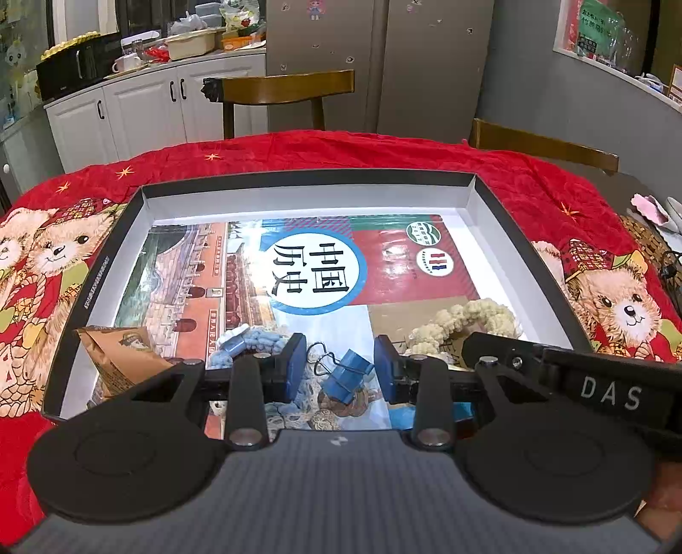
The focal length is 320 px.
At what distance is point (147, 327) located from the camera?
18.4cm

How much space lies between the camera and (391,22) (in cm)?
96.0

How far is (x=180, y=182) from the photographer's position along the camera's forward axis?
0.822 feet

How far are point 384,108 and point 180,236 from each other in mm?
1222

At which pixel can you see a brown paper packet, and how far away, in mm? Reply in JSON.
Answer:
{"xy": [115, 354], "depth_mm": 128}

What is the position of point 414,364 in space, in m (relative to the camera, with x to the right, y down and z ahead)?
(0.024, 0.032, 0.099)

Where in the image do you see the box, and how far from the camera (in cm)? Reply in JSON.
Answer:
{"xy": [469, 320], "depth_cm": 17.8}

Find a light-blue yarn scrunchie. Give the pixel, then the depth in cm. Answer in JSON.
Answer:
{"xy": [252, 341], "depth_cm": 17.5}

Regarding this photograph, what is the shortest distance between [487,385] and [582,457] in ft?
0.13

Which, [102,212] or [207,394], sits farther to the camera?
[102,212]

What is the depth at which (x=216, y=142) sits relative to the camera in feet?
1.29

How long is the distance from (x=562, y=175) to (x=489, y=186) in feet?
0.54

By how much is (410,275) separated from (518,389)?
152mm

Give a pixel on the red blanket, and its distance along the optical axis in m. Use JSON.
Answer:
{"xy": [554, 192], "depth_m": 0.350}

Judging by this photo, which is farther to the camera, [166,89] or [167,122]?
[167,122]

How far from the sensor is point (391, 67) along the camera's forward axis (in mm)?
1101

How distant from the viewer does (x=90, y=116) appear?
4.162 feet

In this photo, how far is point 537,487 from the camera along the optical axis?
3.9 cm

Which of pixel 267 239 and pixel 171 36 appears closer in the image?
pixel 267 239

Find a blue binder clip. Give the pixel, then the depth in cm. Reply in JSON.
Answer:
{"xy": [348, 377], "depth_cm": 14.0}

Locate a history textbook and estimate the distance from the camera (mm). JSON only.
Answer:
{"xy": [405, 273], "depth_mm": 230}

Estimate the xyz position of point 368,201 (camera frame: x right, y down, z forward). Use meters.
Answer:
(0.024, -0.059, 0.277)

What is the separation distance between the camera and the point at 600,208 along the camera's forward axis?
333mm
